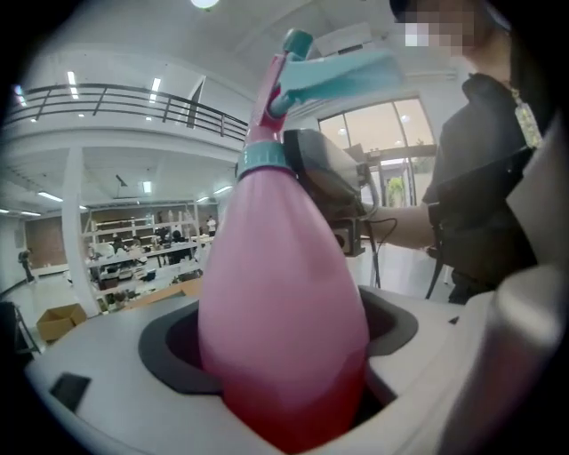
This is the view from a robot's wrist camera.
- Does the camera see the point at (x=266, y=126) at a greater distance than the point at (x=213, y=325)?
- Yes
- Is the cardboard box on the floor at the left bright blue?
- No, the cardboard box on the floor at the left is brown.
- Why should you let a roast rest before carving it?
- Resting helps the meat hold on to its juices when it's sliced.
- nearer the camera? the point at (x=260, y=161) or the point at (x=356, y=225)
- The point at (x=260, y=161)
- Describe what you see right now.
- A pink spray bottle with a teal trigger stands close in front of me in a large bright room, with a person in dark clothes on the right and cluttered shelves in the background.
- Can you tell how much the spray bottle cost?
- No, I can't tell its price.
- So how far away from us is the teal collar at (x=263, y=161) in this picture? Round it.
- 7 cm
